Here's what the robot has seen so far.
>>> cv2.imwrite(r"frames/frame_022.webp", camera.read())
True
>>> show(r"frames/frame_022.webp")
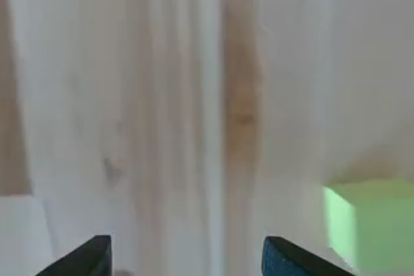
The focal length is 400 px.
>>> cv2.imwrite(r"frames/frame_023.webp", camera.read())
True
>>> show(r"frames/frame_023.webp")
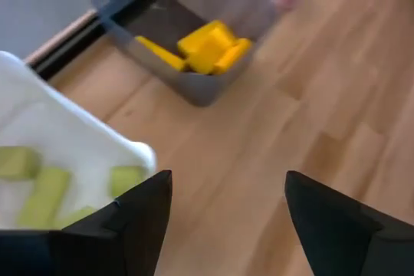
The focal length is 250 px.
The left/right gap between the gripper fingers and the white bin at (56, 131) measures one hundred eighty-seven millimetres to the left.
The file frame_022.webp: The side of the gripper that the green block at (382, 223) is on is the right.
